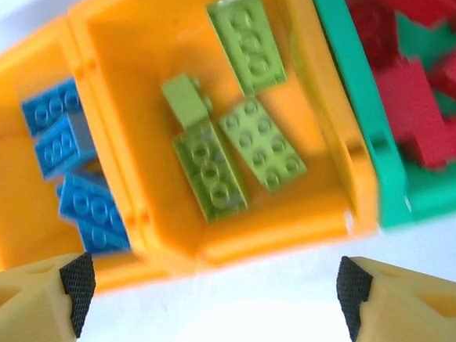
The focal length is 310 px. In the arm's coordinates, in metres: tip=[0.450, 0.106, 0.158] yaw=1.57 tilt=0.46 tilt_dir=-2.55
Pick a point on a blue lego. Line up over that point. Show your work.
Blue lego: at (66, 147)
Where the gripper would land: (263, 193)
Error right in the picture ≈ -0.144 m
Error up in the picture ≈ 0.030 m
Picture right, in the arm's axes = (cos(yaw), sin(yaw)) = (cos(1.57), sin(1.57)) = (0.001, 1.000)
Picture up, in the arm's axes = (-sin(yaw), cos(yaw)) = (-1.000, 0.001)
Move = error right × picture right + error up × picture up = -0.144 × (0.001, 1.000) + 0.030 × (-1.000, 0.001) = (-0.030, -0.144) m
New position = tip + move = (0.450, 0.106) + (-0.030, -0.144) = (0.420, -0.038) m
Distance to move = √((-0.030)² + (-0.144)²) = 0.147 m
Lined up before moving (within 0.02 m)? 0.147 ≥ 0.02, so no
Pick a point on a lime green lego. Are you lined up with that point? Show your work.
Lime green lego: at (238, 18)
Where the gripper would land: (263, 193)
Error right in the picture ≈ -0.015 m
Error up in the picture ≈ 0.112 m
Picture right, in the arm's axes = (cos(yaw), sin(yaw)) = (cos(1.57), sin(1.57)) = (0.001, 1.000)
Picture up, in the arm's axes = (-sin(yaw), cos(yaw)) = (-1.000, 0.001)
Move = error right × picture right + error up × picture up = -0.015 × (0.001, 1.000) + 0.112 × (-1.000, 0.001) = (-0.112, -0.015) m
New position = tip + move = (0.450, 0.106) + (-0.112, -0.015) = (0.338, 0.091) m
Distance to move = √((-0.112)² + (-0.015)²) = 0.113 m
Lined up (within 0.02 m)? 0.113 ≥ 0.02, so no
